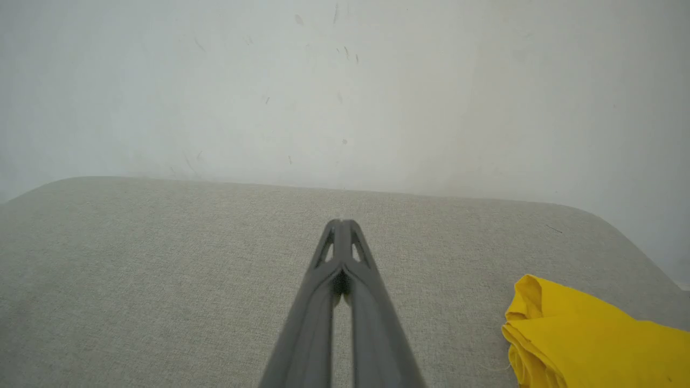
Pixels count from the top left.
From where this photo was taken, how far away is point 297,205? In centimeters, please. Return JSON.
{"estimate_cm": 40.9}
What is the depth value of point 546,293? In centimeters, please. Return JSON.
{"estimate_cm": 22.5}
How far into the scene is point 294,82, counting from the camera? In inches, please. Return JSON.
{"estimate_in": 19.9}
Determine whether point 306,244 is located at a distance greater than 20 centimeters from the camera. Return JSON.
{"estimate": true}
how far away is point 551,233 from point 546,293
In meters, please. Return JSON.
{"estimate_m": 0.174}
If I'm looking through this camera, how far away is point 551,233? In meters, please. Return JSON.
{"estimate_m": 0.356}
